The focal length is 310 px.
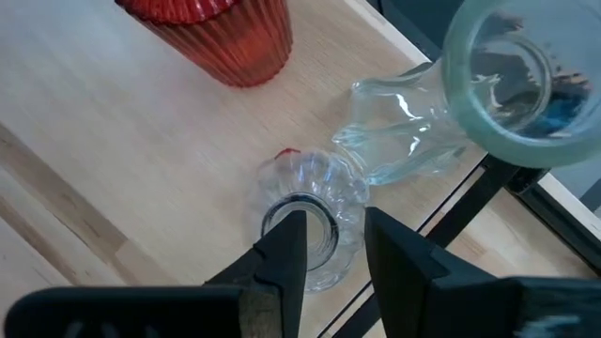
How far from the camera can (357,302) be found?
180mm

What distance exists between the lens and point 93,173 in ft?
0.603

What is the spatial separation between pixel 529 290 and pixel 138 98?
20.2 cm

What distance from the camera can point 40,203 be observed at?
33.7cm

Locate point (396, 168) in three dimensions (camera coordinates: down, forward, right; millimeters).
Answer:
(-1, 172, 51)

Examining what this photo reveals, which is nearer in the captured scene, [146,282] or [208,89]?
[208,89]

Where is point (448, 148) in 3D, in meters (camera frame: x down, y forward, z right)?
(-0.011, 0.166, 0.078)

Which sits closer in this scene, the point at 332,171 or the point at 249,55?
the point at 249,55

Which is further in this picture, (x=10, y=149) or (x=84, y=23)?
(x=10, y=149)

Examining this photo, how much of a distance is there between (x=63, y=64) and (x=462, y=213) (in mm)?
241

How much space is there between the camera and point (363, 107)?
0.173 m

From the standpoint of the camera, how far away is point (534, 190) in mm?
297

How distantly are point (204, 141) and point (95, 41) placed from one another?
9.0cm

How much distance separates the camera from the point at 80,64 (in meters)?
0.182

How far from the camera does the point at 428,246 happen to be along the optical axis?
0.244 feet

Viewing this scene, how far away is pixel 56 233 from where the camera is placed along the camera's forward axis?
1.109ft

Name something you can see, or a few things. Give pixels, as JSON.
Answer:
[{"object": "clear ribbed vase", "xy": [322, 234]}]

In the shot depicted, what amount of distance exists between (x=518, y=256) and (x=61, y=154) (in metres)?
0.415
